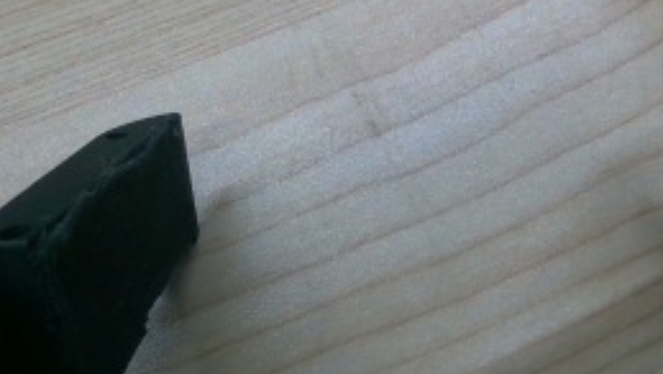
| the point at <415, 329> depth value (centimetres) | 10.1 |
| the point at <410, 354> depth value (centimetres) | 10.0 |
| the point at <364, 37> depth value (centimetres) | 11.8 |
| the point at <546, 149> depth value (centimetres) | 10.8 |
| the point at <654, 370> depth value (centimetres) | 9.4 |
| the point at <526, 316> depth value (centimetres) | 10.0 |
